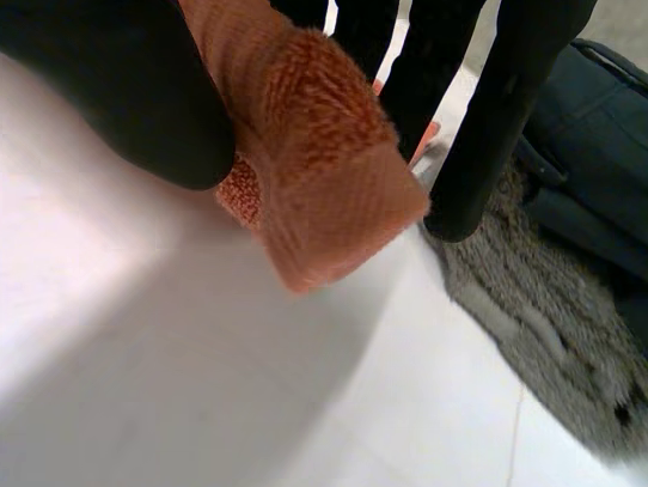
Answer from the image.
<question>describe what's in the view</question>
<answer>Black gripper fingers are holding an orange-brown terry cloth over a white surface. On the right there's a fluffy grey fabric with a dark blue-grey cloth item on top of it. A pale grey area shows at the top right.</answer>
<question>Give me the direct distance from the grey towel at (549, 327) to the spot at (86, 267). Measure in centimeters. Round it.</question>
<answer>The actual distance between the grey towel at (549, 327) and the spot at (86, 267) is close to 22 cm.</answer>
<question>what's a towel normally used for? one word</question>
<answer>Drying</answer>
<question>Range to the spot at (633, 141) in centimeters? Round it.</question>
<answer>The depth of the spot at (633, 141) is 19 cm.</answer>
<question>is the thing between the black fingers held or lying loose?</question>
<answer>It's held between the black fingers, hanging over the white surface.</answer>
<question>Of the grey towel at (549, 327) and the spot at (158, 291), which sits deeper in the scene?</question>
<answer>Between the grey towel at (549, 327) and the spot at (158, 291), the one lying at greater depth is the grey towel at (549, 327).</answer>
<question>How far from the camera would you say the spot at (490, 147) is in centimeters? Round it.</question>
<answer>The range from the camera to the spot at (490, 147) is 12 cm.</answer>
